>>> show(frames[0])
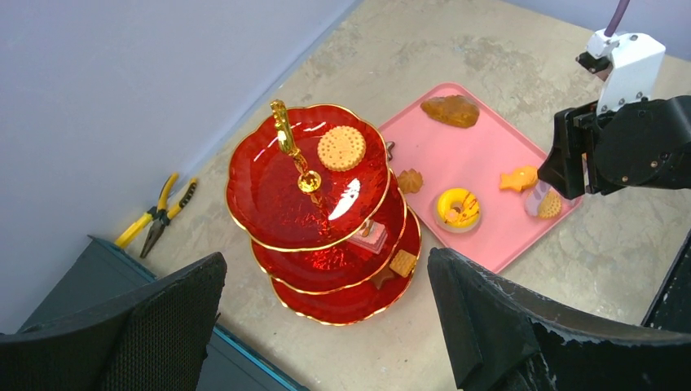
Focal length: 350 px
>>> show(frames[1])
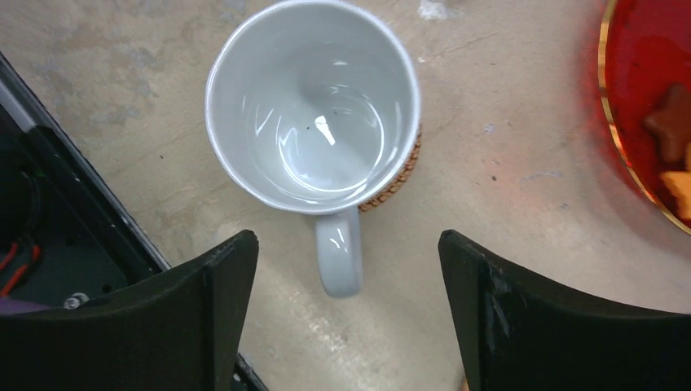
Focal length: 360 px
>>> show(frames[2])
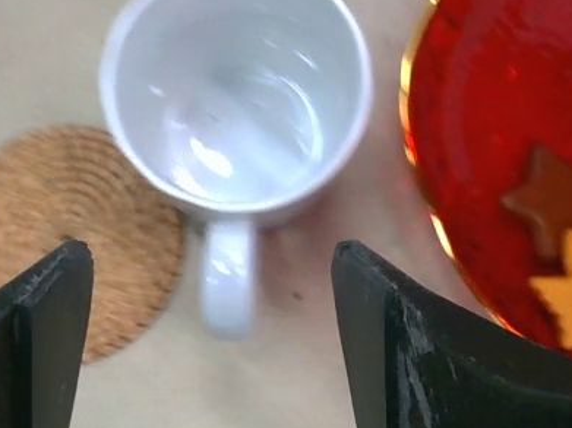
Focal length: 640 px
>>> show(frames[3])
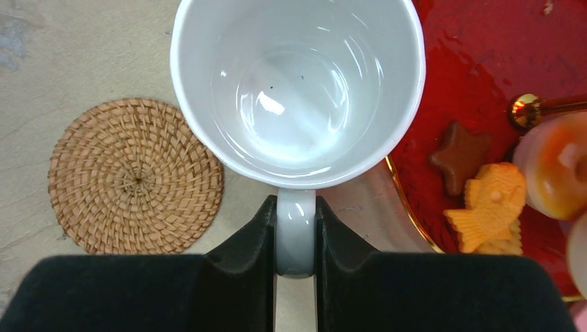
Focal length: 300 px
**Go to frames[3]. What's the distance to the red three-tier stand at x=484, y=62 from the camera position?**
Approx. 20.8cm.

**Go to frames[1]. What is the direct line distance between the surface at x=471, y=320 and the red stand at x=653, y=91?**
Approx. 21.8cm.

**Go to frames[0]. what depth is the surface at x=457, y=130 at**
Approx. 59.9cm.

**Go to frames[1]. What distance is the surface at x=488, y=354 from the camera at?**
Approx. 10.0cm.

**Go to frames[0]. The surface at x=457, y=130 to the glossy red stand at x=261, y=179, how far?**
Approx. 38.3cm.

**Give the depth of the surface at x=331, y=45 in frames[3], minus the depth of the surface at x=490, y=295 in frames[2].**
-12.2cm.

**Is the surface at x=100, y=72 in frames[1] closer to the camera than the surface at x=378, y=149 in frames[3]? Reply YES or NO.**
NO.

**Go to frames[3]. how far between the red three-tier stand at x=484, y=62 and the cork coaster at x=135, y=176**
Approx. 24.8cm.

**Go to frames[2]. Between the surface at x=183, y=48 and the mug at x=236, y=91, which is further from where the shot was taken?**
The mug at x=236, y=91.

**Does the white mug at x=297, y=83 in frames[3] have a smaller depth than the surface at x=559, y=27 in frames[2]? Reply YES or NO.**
YES.

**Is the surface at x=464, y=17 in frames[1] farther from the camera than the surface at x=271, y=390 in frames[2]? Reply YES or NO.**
NO.

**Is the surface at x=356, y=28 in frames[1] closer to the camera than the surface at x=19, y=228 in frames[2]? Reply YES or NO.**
YES.

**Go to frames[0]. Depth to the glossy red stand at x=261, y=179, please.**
Approx. 34.7cm.

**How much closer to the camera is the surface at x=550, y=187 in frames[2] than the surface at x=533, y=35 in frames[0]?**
37.9cm.

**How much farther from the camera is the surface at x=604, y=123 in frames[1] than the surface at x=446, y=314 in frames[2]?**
12.8cm.

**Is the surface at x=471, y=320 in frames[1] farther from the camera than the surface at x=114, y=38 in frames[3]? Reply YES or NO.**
NO.

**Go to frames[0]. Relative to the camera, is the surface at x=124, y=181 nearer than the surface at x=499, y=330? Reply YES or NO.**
NO.

